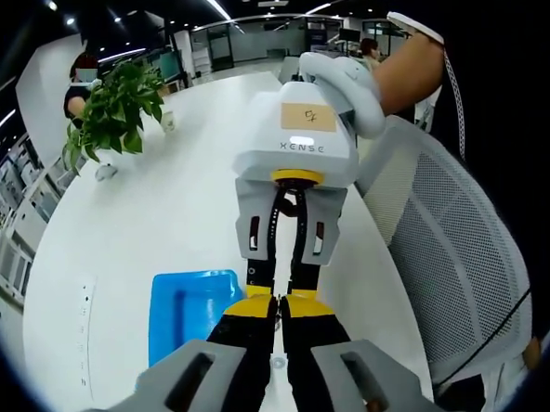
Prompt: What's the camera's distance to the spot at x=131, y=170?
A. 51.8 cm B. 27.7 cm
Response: A.

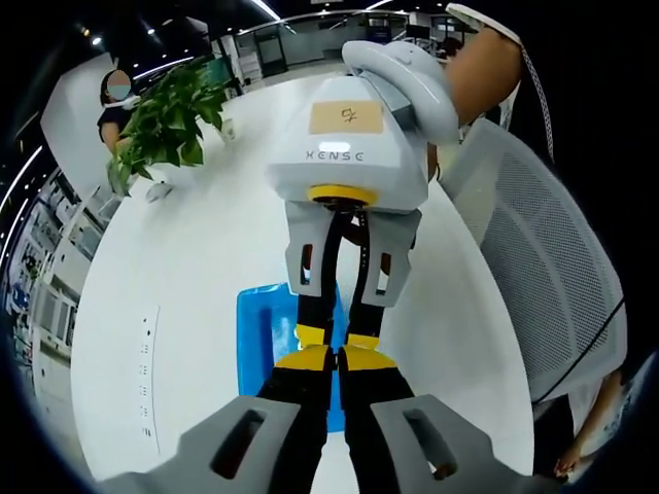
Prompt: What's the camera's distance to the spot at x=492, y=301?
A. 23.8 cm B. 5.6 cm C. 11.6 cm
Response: A.

